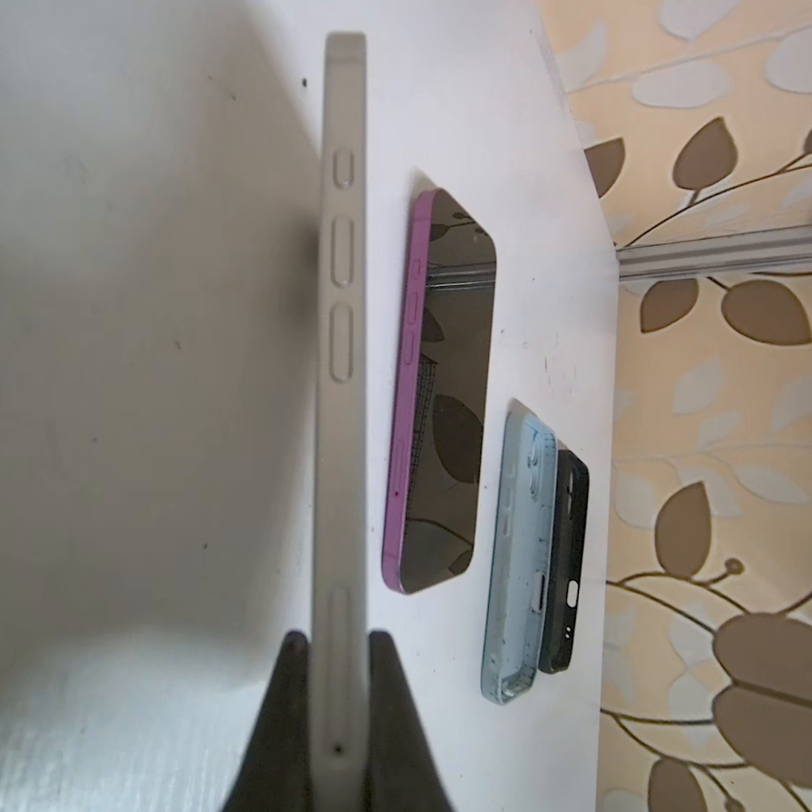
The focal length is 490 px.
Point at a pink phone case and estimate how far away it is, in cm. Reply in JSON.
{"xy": [416, 270], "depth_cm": 18.7}
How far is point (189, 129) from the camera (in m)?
0.112
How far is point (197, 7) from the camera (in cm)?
11.3
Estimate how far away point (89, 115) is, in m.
0.094
